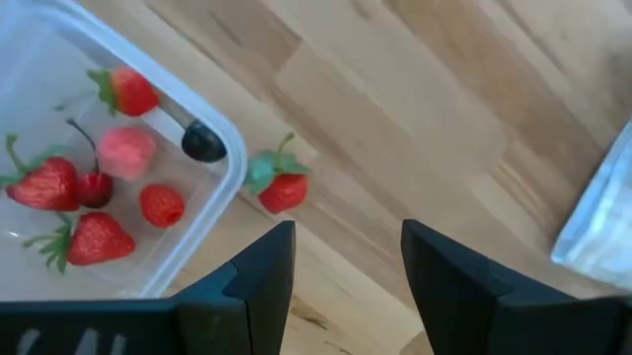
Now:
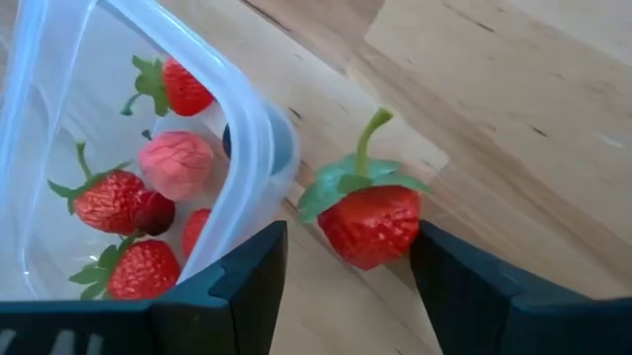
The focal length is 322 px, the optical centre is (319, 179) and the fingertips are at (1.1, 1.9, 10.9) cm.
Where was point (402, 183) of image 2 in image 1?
[301, 172]
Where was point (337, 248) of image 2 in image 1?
[266, 205]
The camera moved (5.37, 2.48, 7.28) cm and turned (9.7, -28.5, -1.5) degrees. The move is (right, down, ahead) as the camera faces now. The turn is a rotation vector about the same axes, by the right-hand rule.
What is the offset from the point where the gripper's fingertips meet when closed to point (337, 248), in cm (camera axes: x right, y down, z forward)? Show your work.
In image 1: (266, 205)
Lens distortion: small
Corrected for the turn = (266, 205) rotated by (-9.7, 28.5, 1.5) degrees = (431, 266)
Shift in x = 431 − 337 = 94 px
Pixels from centre = 431 − 319 = 112 px
Depth = (focal length × move right − pixels from centre × move ahead) ÷ shift = (322 × 5.37 − 112 × 7.28) ÷ 94 = (1729.14 − 815.36) ÷ 94 = 913.78 ÷ 94 = 9.7 cm
Right of the camera = (x − centre x) × depth ÷ focal length = (337 − 319) × 9.7 ÷ 322 = 0.5 cm
Down from the camera = (y − centre y) × depth ÷ focal length = (248 − 179) × 9.7 ÷ 322 = 2.1 cm
From the fingertips = (right, down, depth) − fingertips = (0.5, 2.1, 9.7) − (1.1, 1.9, 10.9) = (-0.6, 0.2, -1.2) cm
Would the fingertips close on that exact spot? yes
